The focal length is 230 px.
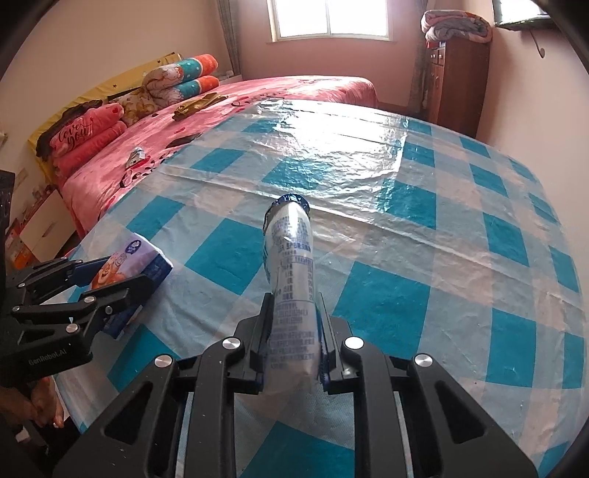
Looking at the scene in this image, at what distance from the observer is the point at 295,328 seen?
7.8 centimetres

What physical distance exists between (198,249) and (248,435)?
0.136m

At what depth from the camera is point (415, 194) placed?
0.192 metres

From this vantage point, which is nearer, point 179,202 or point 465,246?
point 465,246

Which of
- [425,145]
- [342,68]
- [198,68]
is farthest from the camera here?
[342,68]

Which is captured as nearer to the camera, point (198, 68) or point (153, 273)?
point (153, 273)

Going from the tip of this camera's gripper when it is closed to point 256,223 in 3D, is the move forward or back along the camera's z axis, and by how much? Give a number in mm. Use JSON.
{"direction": "forward", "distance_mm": 51}

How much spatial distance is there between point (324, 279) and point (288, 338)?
0.232ft

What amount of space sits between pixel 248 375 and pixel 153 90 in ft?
7.592

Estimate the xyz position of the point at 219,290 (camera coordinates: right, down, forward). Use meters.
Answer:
(-0.051, 0.031, 0.143)

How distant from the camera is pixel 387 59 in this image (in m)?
1.663

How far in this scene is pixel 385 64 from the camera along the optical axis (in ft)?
5.644

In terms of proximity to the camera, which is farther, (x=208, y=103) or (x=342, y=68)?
(x=342, y=68)

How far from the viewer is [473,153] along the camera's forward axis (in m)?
0.254

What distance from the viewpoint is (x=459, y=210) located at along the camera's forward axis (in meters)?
0.175

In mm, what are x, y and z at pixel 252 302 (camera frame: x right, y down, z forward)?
(-28, 37, 136)

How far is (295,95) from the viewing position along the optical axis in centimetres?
81.0

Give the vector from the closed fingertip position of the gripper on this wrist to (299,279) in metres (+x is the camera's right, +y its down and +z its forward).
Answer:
(0.000, -0.024, -0.052)

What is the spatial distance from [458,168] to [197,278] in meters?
0.312

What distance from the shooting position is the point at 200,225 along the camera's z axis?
0.186m

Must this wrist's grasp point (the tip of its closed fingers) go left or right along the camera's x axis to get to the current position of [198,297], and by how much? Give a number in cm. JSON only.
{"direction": "left", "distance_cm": 6.7}

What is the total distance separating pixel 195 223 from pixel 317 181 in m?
0.120

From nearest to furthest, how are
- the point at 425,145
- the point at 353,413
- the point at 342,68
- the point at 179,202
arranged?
1. the point at 353,413
2. the point at 179,202
3. the point at 425,145
4. the point at 342,68

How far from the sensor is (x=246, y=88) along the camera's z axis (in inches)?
49.03

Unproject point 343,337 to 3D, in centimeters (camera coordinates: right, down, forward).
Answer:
(1.8, 3.6, 8.1)

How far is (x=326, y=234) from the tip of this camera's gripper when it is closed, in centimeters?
6.1

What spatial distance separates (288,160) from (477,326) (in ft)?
0.780
